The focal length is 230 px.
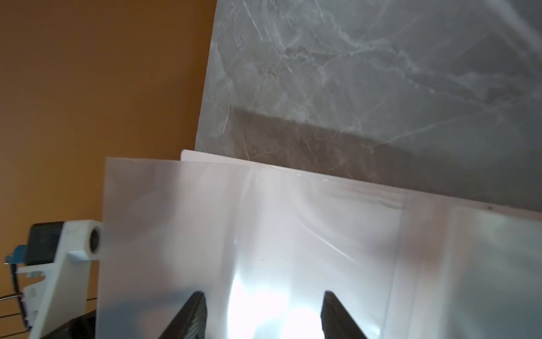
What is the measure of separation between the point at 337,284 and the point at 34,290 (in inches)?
8.87

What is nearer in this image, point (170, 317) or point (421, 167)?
point (421, 167)

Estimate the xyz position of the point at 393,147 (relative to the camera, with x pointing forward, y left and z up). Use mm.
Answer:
(133, -69, 12)

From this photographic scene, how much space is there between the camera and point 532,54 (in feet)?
0.310

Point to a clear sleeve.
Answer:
(296,221)

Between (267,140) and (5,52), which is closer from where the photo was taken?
(267,140)

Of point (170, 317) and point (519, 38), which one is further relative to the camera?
point (170, 317)

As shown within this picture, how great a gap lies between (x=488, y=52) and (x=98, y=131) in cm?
44.1

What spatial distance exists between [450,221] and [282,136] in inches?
5.32

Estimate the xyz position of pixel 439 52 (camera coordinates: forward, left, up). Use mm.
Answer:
(119, -85, 55)

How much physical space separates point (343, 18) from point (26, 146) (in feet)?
1.401

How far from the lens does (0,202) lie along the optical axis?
12.01 inches

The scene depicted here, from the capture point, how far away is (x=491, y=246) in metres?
0.097

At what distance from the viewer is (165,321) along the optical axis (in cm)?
18.7

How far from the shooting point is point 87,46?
0.321 metres

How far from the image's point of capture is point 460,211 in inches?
4.20

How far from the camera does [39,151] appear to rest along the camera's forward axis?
31.5 cm

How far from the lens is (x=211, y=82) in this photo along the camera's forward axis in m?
0.362
